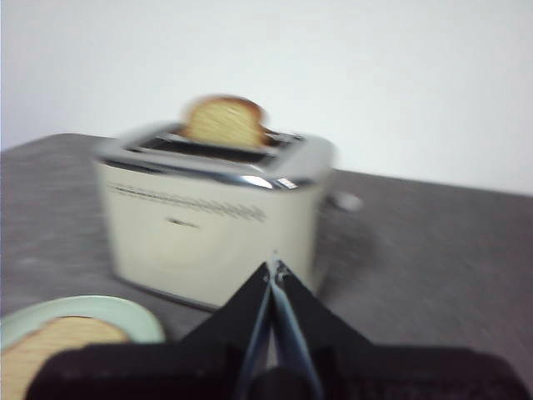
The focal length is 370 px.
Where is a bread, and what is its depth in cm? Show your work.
Pixel: (228, 121)
Edges: (188, 116), (260, 125)
Apparent span = √((260 − 188)² + (125 − 116)²) = 73 px
Physical span ≈ 8.5 cm
Depth = focal length × physical span ÷ apparent span = 370 × 8.5 ÷ 73 = 43.1 cm
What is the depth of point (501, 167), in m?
0.711
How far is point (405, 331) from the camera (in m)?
0.412
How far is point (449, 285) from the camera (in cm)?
48.1
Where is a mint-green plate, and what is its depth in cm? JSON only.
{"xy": [130, 317], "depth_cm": 39.9}
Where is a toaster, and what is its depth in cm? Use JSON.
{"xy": [198, 212], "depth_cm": 36.1}
